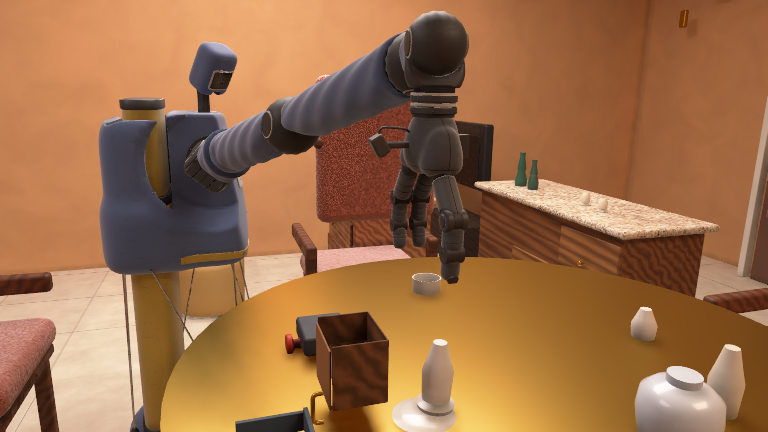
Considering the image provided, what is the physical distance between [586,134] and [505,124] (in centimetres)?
91.6

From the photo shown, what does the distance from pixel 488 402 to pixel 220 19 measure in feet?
12.341

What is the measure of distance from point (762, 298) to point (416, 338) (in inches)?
53.49

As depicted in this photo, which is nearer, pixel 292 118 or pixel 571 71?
pixel 292 118

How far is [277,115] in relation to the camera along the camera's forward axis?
103.5cm

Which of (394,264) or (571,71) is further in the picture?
(571,71)

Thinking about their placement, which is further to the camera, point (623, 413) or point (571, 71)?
point (571, 71)

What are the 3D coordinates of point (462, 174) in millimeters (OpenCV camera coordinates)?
(646, -341, 4318)

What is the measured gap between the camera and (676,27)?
4.793 m

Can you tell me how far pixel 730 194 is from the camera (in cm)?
437.6

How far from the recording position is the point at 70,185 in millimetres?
3900

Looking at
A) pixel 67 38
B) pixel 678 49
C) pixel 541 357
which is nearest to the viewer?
pixel 541 357

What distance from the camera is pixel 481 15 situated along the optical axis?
457.8 cm

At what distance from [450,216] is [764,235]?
432.9 cm

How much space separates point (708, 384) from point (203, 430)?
3.054 ft

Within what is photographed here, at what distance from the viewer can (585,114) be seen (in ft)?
16.795

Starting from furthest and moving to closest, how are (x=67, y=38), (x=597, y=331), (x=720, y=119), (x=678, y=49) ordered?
(x=678, y=49) → (x=720, y=119) → (x=67, y=38) → (x=597, y=331)

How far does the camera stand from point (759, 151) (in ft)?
12.793

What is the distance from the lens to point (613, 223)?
2.277 metres

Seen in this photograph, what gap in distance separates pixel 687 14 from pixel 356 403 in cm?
487.8

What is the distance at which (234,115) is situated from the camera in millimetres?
4142

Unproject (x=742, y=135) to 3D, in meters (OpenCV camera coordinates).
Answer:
(2.902, -0.652, 4.248)

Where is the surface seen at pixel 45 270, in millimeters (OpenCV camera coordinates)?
(-2563, 413, 3974)
